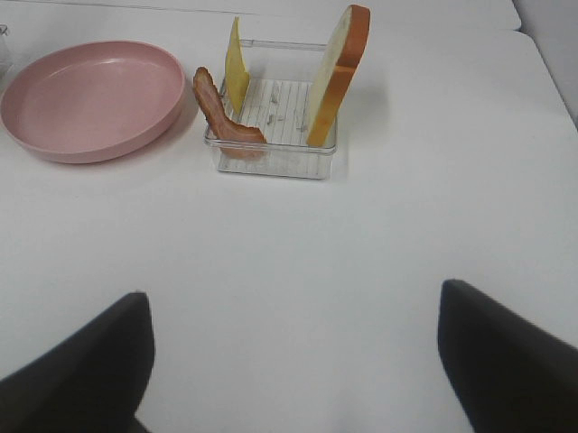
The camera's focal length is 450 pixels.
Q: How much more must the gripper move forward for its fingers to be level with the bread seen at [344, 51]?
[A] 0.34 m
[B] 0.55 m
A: [A]
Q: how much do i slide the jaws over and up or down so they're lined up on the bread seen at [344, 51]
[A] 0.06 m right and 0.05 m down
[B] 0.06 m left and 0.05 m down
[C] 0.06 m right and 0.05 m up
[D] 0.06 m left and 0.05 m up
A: [C]
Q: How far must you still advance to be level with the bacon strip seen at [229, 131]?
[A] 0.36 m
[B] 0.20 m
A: [A]
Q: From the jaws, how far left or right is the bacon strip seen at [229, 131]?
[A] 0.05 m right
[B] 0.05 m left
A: [B]
